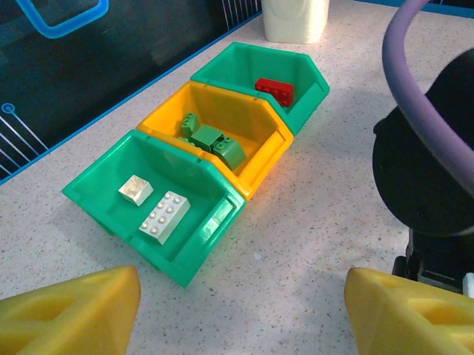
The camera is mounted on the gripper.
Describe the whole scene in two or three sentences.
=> Three open plastic bins, two green with a yellow-orange one between them, sit in a row on a pale speckled surface and hold white, green and red toy bricks. Behind them are a dark mat or panel with blue edging and a whitish container, while a black rounded object and a purple curved strip are at the right. Yellow gripper fingers show at the bottom corners.
Which is nearer to the fingers' tips: the green bin @ 311,92 or the yellow bin @ 260,154?
=> The yellow bin.
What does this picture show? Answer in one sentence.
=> It shows a row of three small open bins on a speckled light surface, each holding toy building bricks, seen from a camera mounted near a gripper.
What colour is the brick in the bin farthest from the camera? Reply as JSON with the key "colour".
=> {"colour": "red"}
